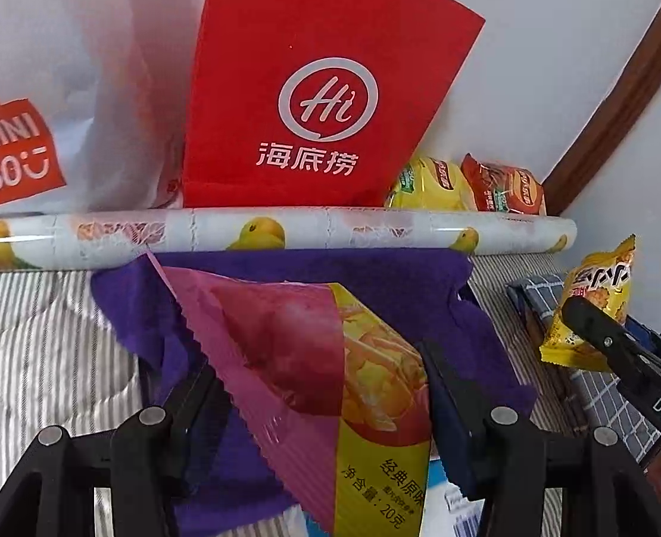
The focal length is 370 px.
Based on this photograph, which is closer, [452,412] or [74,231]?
[452,412]

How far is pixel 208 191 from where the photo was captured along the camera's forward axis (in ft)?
1.10

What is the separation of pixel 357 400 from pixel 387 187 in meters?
0.34

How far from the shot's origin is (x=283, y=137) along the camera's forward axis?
30.7 centimetres

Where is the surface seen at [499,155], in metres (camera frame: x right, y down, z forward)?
(0.300, -0.196, 0.577)

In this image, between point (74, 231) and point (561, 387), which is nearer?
point (74, 231)

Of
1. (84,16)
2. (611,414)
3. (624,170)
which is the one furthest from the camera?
(624,170)

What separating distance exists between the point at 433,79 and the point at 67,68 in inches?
11.53

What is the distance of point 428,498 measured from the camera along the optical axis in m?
0.21

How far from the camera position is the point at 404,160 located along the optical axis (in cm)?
36.8

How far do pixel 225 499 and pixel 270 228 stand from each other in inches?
8.61

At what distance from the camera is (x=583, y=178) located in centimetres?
61.0

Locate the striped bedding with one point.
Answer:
(6,374)

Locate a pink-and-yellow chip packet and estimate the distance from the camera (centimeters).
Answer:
(334,374), 8.9 centimeters

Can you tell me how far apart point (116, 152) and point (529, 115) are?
59.6 cm

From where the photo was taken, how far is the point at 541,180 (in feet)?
2.21

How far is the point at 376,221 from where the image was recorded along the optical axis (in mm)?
361

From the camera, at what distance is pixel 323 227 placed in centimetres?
33.7

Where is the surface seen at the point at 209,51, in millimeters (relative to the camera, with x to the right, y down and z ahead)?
(-87, -155, 220)
